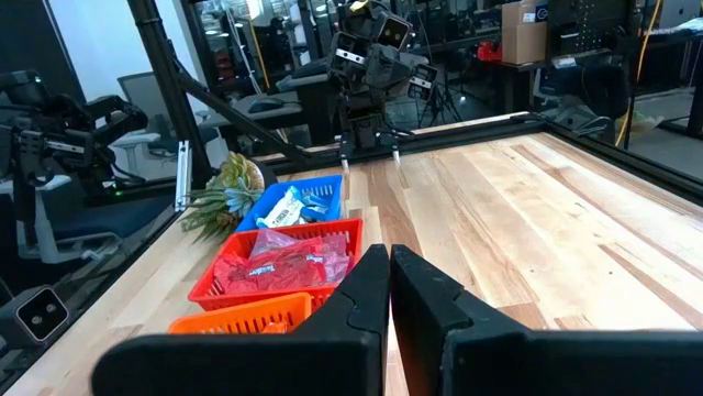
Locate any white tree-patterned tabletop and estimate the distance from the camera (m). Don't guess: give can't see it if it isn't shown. can't see it
Let me know whether the orange basket at pixel (253, 314) is farther from the camera than 0.1 meters. Don't guess: give can't see it if it isn't shown. yes
What distance separates the potted plant from the camera? Give it in m. Don't guess: give can't see it if it isn't shown. approx. 0.537 meters
Give the pixel coordinates of a red basket. Don't guess: give can't see it if it isn't shown. (328, 229)
Please compare point (646, 171) and point (74, 375) and say which is nearer to the camera. point (74, 375)
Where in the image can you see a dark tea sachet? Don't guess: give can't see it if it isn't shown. can't see it
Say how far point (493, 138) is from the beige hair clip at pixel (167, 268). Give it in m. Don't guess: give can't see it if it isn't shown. can't see it
Let me know the depth of point (304, 112). Give it in m. approx. 1.190 meters
